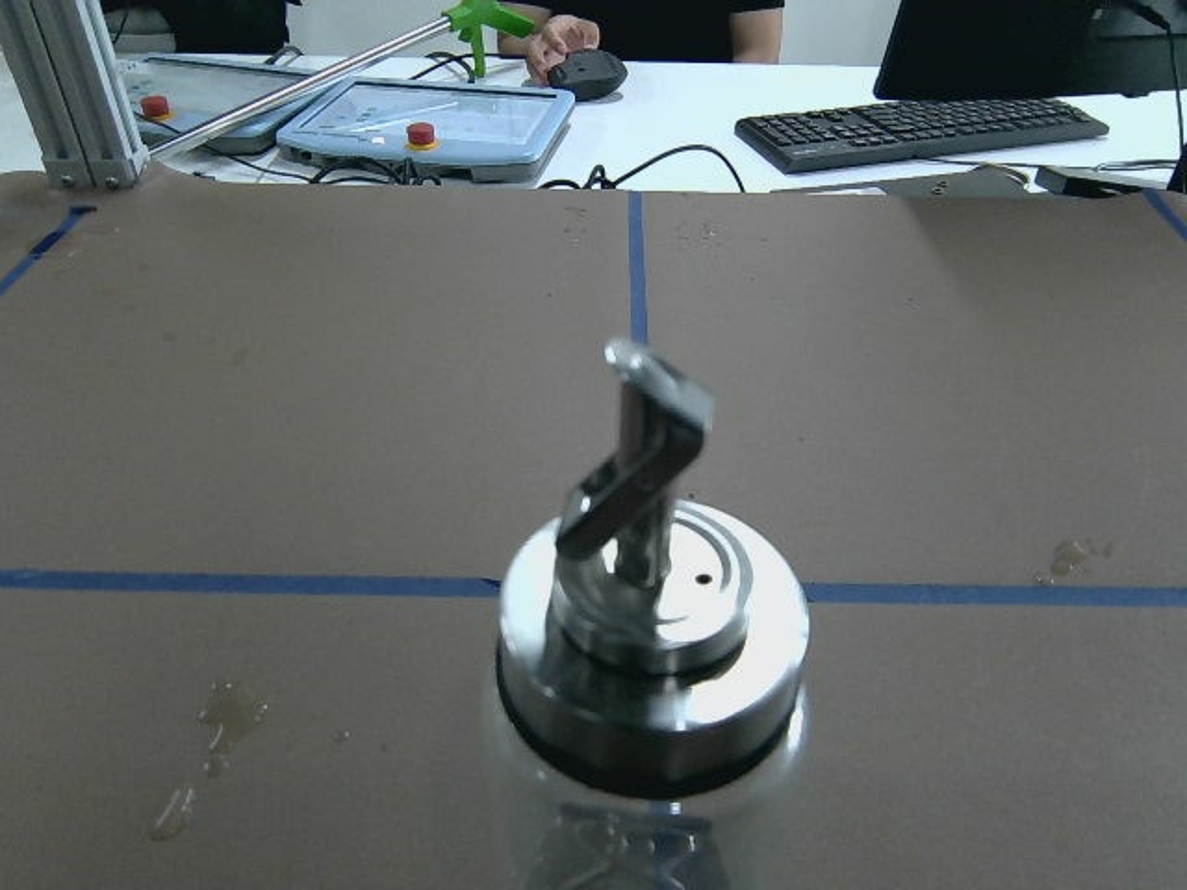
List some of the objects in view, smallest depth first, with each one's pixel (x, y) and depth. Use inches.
1. black monitor: [937, 49]; 27.8 in
2. metal rod: [214, 128]; 36.3 in
3. light blue control box: [477, 132]; 37.5 in
4. black keyboard: [881, 132]; 39.8 in

